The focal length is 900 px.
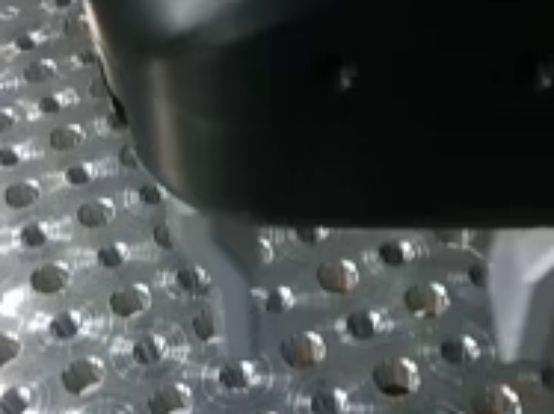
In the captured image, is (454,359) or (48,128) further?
(48,128)

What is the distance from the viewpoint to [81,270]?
20.3 cm

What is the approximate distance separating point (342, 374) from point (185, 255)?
0.155 ft

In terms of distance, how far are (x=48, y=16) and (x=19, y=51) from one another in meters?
0.016

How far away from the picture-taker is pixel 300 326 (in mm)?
186

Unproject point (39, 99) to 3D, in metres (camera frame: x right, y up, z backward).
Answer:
(-0.062, 0.028, -0.242)

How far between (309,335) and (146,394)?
0.115ft

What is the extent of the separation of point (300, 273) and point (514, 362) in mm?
49

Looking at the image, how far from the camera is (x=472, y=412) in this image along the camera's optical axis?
16.8 cm

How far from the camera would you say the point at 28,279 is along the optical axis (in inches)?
7.98

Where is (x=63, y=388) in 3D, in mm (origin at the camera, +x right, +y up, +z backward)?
(-43, -37, -183)

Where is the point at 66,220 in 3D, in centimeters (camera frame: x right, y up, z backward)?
(-4.9, -0.3, -21.3)

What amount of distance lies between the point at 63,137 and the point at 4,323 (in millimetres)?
58

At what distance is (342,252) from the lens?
0.647ft

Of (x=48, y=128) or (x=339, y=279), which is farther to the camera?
(x=48, y=128)

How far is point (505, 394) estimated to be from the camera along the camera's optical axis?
17.0 centimetres

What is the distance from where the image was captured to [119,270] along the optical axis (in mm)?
201

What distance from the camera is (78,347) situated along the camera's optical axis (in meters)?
0.189

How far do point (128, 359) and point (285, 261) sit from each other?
1.57 inches

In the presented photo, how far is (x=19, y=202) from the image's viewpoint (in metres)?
0.220
